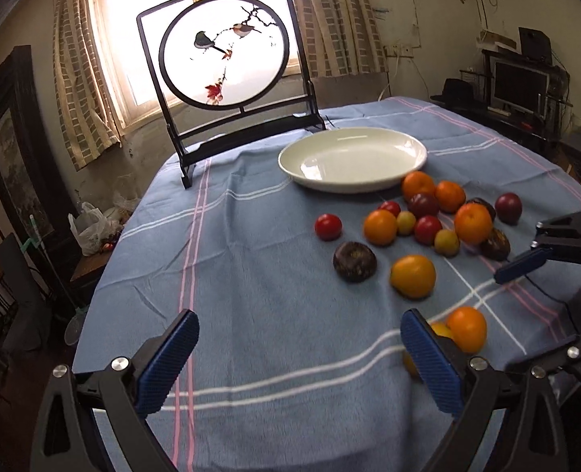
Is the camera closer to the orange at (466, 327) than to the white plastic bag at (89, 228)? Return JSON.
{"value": true}

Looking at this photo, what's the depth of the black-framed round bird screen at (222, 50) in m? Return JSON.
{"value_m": 0.423}

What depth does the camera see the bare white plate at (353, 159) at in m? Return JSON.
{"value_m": 0.423}

